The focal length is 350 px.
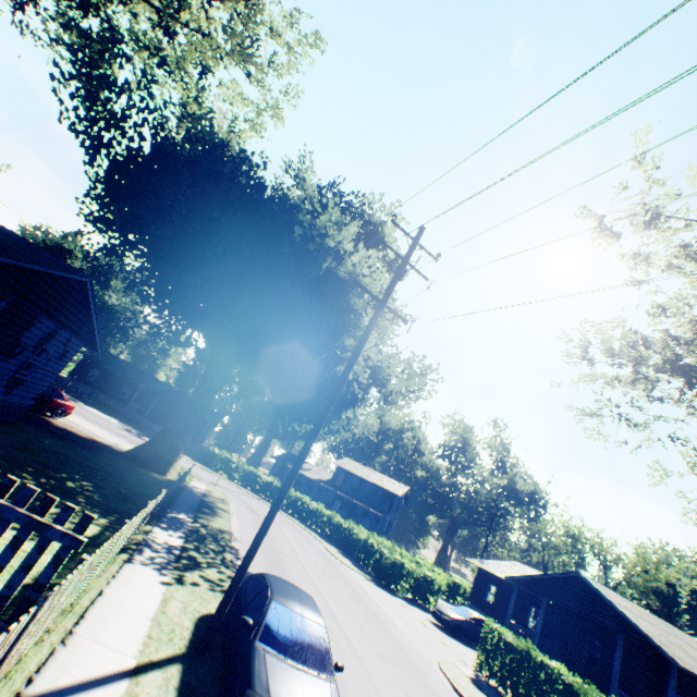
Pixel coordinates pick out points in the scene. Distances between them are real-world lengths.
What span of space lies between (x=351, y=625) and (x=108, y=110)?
975 inches

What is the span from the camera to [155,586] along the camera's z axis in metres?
8.34

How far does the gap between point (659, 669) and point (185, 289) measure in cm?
3539

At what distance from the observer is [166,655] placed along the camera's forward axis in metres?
6.24

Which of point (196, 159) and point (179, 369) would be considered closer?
point (196, 159)

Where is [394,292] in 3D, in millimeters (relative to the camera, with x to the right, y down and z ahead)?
(4188, -5075, 31531)

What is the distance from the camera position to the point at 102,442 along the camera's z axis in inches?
877

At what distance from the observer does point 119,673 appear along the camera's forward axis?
5.32 m

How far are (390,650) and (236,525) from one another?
10.4 meters

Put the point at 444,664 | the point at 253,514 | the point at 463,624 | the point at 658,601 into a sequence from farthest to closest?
the point at 658,601, the point at 253,514, the point at 463,624, the point at 444,664

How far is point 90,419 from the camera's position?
2867 centimetres

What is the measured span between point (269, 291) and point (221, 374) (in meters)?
8.44

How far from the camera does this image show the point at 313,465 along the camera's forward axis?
60156 millimetres

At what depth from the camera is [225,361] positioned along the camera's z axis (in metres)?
25.5

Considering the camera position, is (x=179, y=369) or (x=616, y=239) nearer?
(x=616, y=239)

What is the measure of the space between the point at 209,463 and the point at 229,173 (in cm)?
3279

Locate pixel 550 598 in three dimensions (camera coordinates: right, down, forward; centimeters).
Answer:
(1354, 1675, 2336)

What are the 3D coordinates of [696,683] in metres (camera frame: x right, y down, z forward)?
(19.22, 18.50, 19.25)

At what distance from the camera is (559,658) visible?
83.6 feet

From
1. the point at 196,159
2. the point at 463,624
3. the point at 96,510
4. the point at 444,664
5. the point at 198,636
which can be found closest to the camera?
the point at 198,636

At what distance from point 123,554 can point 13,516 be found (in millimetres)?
5259

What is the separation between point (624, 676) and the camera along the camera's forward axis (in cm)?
2191

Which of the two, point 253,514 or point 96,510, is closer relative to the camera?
point 96,510
